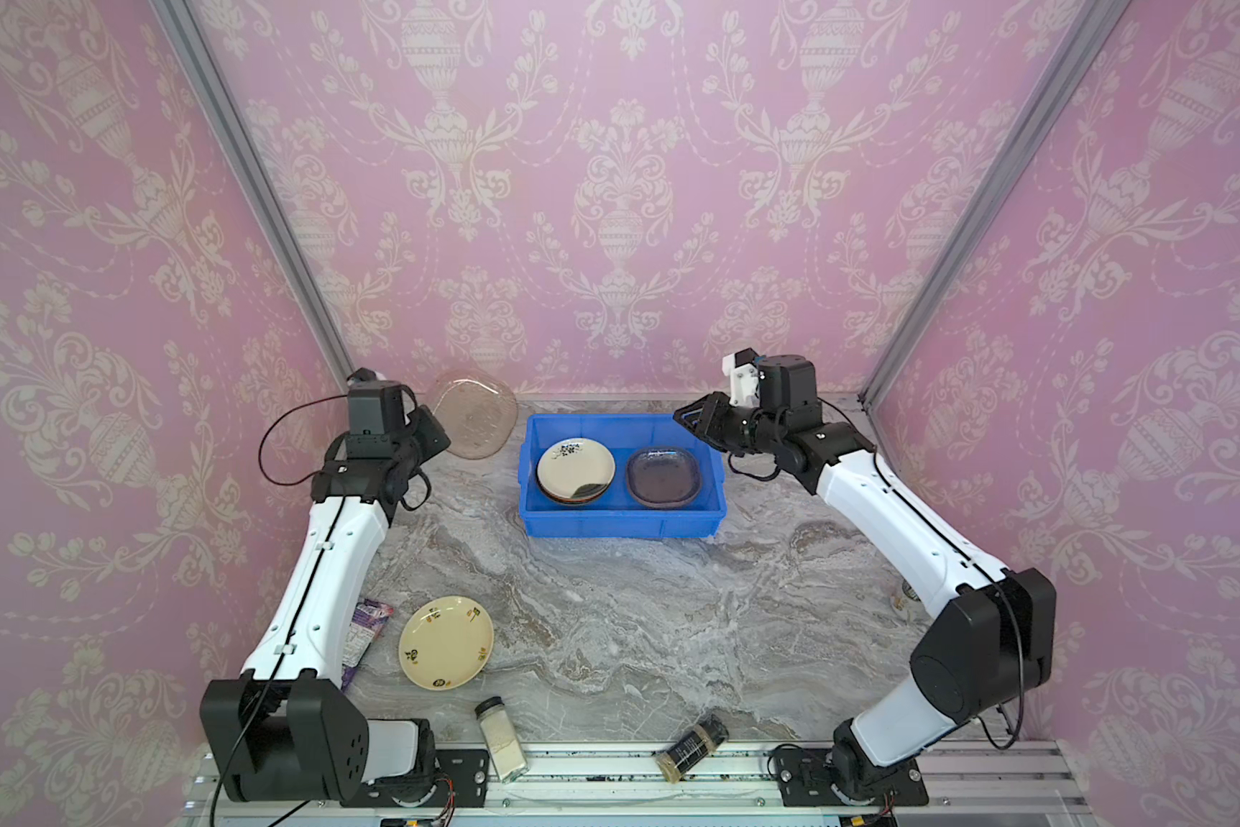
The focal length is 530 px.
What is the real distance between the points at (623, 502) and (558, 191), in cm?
58.0
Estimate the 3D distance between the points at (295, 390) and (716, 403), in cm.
80.1
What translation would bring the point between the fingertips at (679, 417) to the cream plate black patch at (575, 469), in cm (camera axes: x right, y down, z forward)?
-16.7, 9.0, 23.1
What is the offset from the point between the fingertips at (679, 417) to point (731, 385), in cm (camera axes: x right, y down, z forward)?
6.0, -4.1, -7.6
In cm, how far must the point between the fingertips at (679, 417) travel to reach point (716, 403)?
11.2
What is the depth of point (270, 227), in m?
0.919
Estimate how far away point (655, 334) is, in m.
1.135
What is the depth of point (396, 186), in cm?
90.1
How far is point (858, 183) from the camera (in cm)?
88.8
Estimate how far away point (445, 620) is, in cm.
89.6
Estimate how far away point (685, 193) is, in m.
0.910
